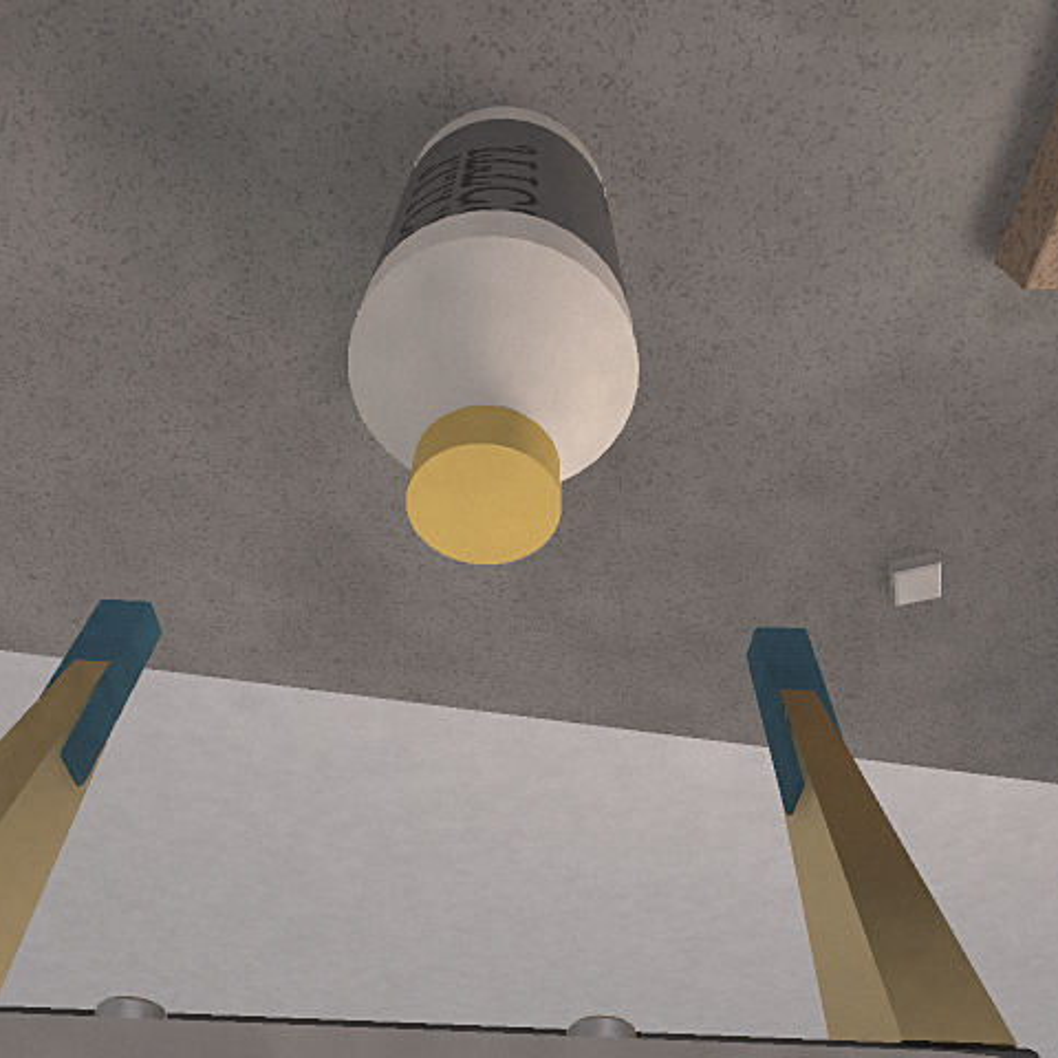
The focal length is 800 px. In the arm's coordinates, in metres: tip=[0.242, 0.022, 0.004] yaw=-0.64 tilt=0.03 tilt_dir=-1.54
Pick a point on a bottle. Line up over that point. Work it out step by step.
Bottle: at (497, 333)
Going straight down, the gripper lands at: (470, 471)
Offset right in the picture ≈ 0.004 m
Offset up in the picture ≈ 0.013 m
Picture right, in the arm's axes = (cos(yaw), sin(yaw)) = (cos(-0.64), sin(-0.64)) = (0.802, -0.597)
Picture up, in the arm's axes = (-sin(yaw), cos(yaw)) = (0.597, 0.802)
Move = offset right × picture right + offset up × picture up = 0.004 × (0.802, -0.597) + 0.013 × (0.597, 0.802) = (0.011, 0.008) m
Goal = tip + move = (0.242, 0.022) + (0.011, 0.008) = (0.253, 0.030) m
Distance to move = √(0.011² + 0.008²) = 0.014 m
Lined up to begin with (within 0.02 m)? 0.014 < 0.02, so yes
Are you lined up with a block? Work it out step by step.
Block: at (915, 578)
Going straight down, the gripper lands at: (470, 471)
Offset right in the picture ≈ 0.195 m
Offset up in the picture ≈ -0.164 m
Picture right, in the arm's axes = (cos(yaw), sin(yaw)) = (cos(-0.64), sin(-0.64)) = (0.802, -0.597)
Picture up, in the arm's axes = (-sin(yaw), cos(yaw)) = (0.597, 0.802)
Move = offset right × picture right + offset up × picture up = 0.195 × (0.802, -0.597) + (-0.164) × (0.597, 0.802) = (0.058, -0.248) m
Goal = tip + move = (0.242, 0.022) + (0.058, -0.248) = (0.300, -0.226) m
Distance to move = √(0.058² + (-0.248)²) = 0.255 m
Lined up (within 0.02 m)? 0.255 ≥ 0.02, so no
